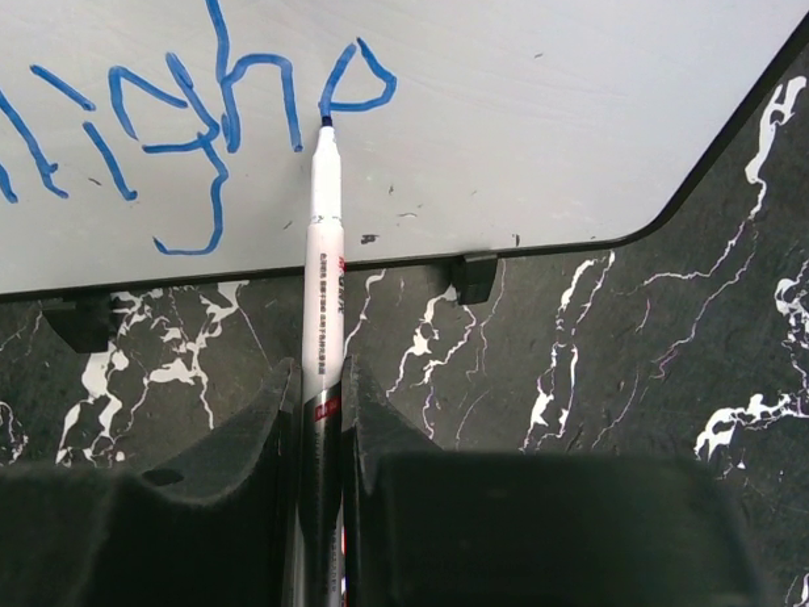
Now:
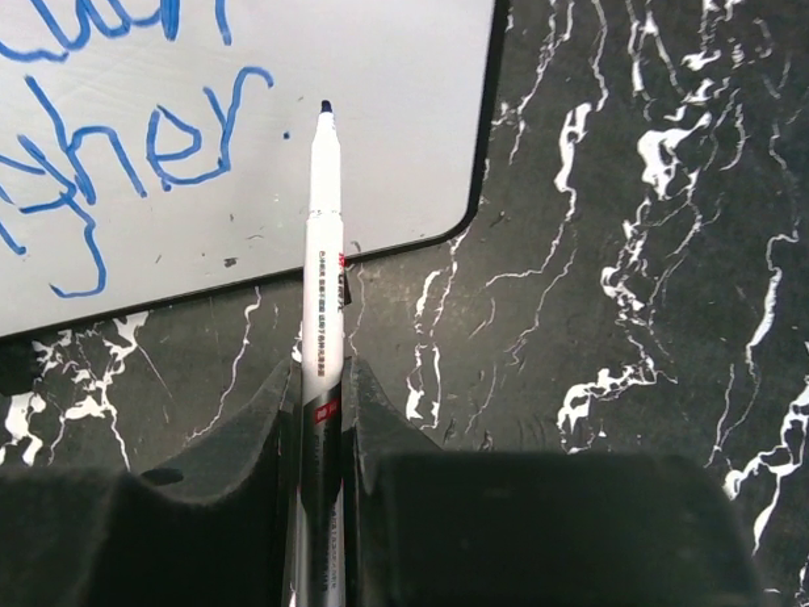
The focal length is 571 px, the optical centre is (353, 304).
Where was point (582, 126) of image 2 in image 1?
[791, 105]
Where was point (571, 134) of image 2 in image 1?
[776, 114]
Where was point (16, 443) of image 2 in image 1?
[92, 401]
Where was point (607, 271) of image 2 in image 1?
[784, 283]
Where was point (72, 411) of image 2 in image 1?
[158, 374]
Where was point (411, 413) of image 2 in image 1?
[536, 418]
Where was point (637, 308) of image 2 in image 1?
out of view
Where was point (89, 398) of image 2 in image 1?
[179, 361]
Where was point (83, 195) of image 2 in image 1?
[225, 139]
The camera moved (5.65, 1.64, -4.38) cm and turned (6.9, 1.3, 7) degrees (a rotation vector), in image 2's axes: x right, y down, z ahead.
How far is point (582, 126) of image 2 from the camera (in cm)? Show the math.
Same point in image 1: (791, 105)
Lens distortion: small
With the camera's turn undone = (791, 105) rotated by (-6.9, -1.3, -7) degrees = (733, 134)
Shift in x = 733 - 582 = 151 px
Pixels from centre = 733 - 353 = 380 px
Depth = (focal length * move right - pixels from centre * move ahead) / shift = (571 * 5.65 - 380 * (-4.38)) / 151 = (3226.15 - (-1664.4)) / 151 = 4890.55 / 151 = 32.4 cm
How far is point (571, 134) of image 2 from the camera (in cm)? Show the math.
Same point in image 1: (776, 114)
Lens distortion: small
With the camera's turn undone = (776, 114) rotated by (-6.9, -1.3, -7) degrees = (721, 144)
Shift in x = 721 - 571 = 150 px
Pixels from centre = 721 - 353 = 368 px
Depth = (focal length * move right - pixels from centre * move ahead) / shift = (571 * 5.65 - 368 * (-4.38)) / 150 = (3226.15 - (-1611.84)) / 150 = 4837.99 / 150 = 32.3 cm
